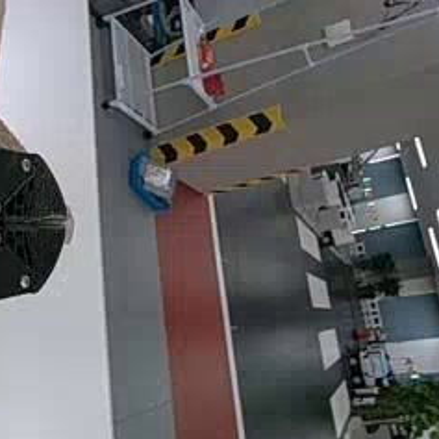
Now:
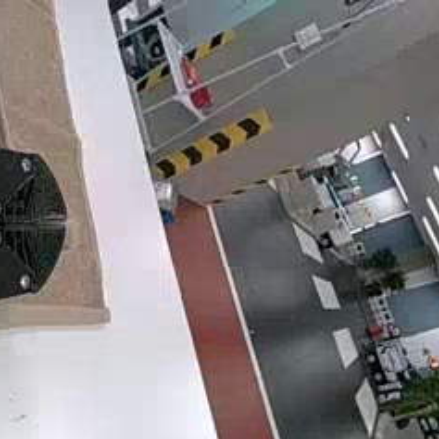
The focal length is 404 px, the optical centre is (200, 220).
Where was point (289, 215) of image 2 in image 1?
[295, 210]
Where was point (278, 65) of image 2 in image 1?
[302, 61]
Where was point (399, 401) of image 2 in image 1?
[373, 406]
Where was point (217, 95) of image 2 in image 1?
[231, 84]
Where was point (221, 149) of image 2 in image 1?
[228, 141]
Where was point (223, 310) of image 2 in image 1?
[207, 303]
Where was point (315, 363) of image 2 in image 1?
[294, 362]
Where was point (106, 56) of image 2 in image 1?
[66, 59]
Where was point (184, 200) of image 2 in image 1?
[183, 187]
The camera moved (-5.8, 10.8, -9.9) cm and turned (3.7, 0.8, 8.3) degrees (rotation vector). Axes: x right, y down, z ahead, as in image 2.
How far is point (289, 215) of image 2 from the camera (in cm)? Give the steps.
In image 1: (295, 210)
Lens distortion: small
With the camera's turn undone = (295, 210) rotated by (-3.7, -0.8, -8.3) degrees = (288, 223)
Shift in y = 223 - 215 = 8 px, too small to triangulate
Depth ≈ 683.2 cm
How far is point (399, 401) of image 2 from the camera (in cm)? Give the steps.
In image 1: (373, 406)
Lens distortion: small
With the camera's turn undone = (373, 406) rotated by (-3.7, -0.8, -8.3) degrees = (399, 410)
Shift in y = 410 - 401 = 9 px, too small to triangulate
Depth ≈ 730.3 cm
